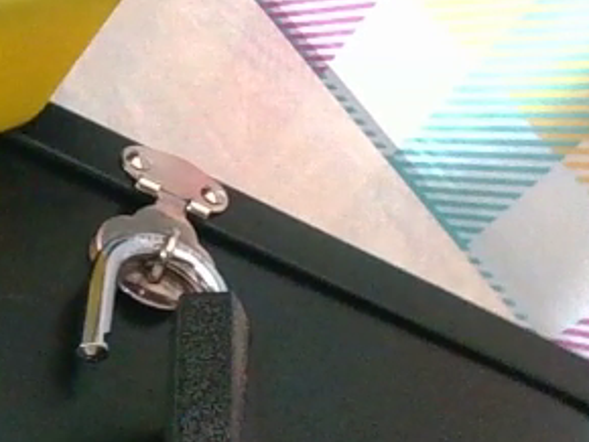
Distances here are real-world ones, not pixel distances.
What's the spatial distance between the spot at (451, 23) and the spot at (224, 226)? Around 0.457 m.
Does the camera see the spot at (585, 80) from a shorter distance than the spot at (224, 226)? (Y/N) N.
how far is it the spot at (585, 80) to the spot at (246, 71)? Around 0.215 m.
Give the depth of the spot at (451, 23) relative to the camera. Around 0.575 m.
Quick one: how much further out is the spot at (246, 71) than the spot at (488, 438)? Around 0.404 m.
